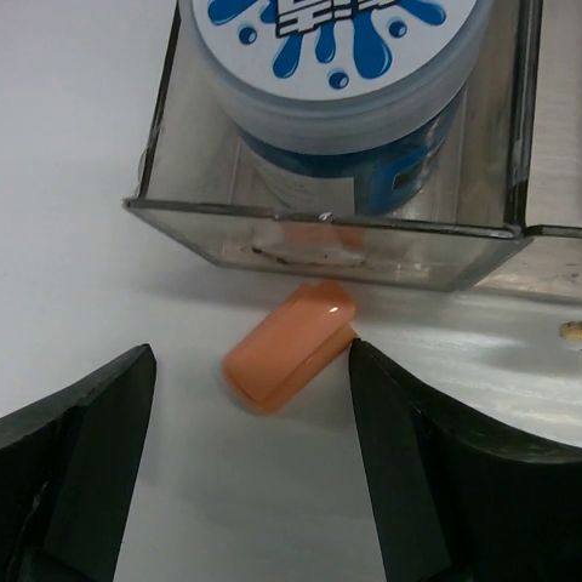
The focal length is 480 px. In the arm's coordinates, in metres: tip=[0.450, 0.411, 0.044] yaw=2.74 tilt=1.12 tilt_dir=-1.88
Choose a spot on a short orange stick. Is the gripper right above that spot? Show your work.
Short orange stick: at (287, 344)
Going straight down, the gripper lands at: (251, 356)
Error right in the image ≈ 0.014 m
Error up in the image ≈ 0.001 m
Image right, in the arm's axes = (cos(yaw), sin(yaw)) = (cos(2.74), sin(2.74)) = (-0.920, 0.391)
Image up, in the arm's axes = (-sin(yaw), cos(yaw)) = (-0.391, -0.920)
Move = error right × image right + error up × image up = 0.014 × (-0.920, 0.391) + 0.001 × (-0.391, -0.920) = (-0.013, 0.005) m
Target = tip + move = (0.450, 0.411) + (-0.013, 0.005) = (0.437, 0.416) m
Length of the move = √((-0.013)² + 0.005²) = 0.014 m
Lined up (within 0.02 m)? 0.014 < 0.02, so yes
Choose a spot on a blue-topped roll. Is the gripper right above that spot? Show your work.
Blue-topped roll: at (344, 49)
Going straight down, the gripper lands at: (251, 356)
Error right in the image ≈ 0.034 m
Error up in the image ≈ 0.045 m
Image right, in the arm's axes = (cos(yaw), sin(yaw)) = (cos(2.74), sin(2.74)) = (-0.920, 0.391)
Image up, in the arm's axes = (-sin(yaw), cos(yaw)) = (-0.391, -0.920)
Move = error right × image right + error up × image up = 0.034 × (-0.920, 0.391) + 0.045 × (-0.391, -0.920) = (-0.049, -0.028) m
Target = tip + move = (0.450, 0.411) + (-0.049, -0.028) = (0.401, 0.383) m
Length of the move = √((-0.049)² + (-0.028)²) = 0.056 m
Lined up (within 0.02 m)? 0.056 ≥ 0.02, so no
